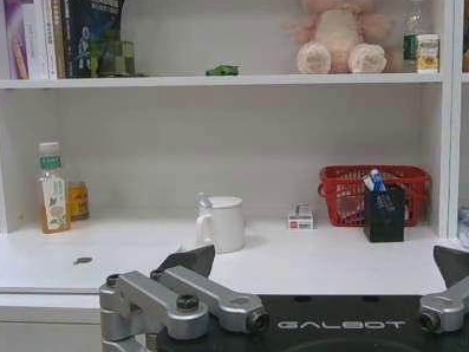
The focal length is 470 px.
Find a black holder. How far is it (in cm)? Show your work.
Pixel: (385, 210)
Endpoints: (384, 191), (384, 241)
Size in pixels = 241 − 191 = 50 px
True size ≈ 10.5 cm
Depth = focal length × true size ÷ size in pixels = 470 × 10.5 ÷ 50 = 98.7 cm
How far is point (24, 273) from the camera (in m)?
0.789
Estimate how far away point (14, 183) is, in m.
1.072
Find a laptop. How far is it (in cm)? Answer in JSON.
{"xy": [44, 268], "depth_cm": 81.1}
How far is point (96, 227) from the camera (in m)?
1.089
